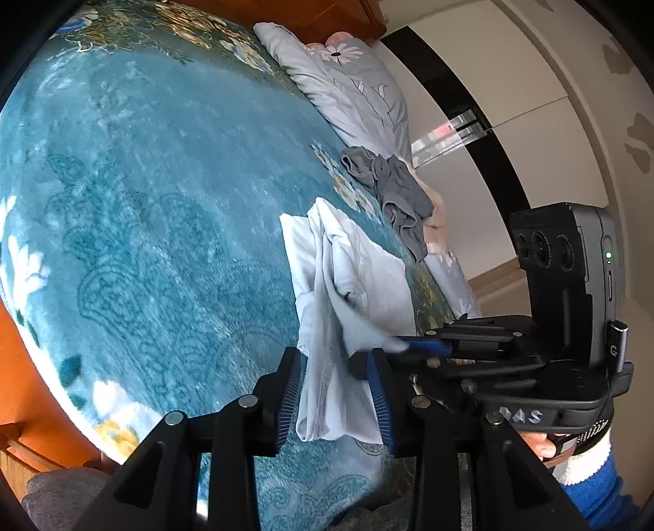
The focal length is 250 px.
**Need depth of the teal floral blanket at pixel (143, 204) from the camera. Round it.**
0.12 metres

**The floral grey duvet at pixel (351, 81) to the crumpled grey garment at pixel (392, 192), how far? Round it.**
0.62 metres

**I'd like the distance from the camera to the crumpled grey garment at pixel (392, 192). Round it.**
0.59 metres

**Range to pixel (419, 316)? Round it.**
0.48 metres

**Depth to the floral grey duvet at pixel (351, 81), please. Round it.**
0.76 metres

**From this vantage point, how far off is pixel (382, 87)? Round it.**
0.83 metres

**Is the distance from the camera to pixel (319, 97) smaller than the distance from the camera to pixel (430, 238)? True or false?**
True

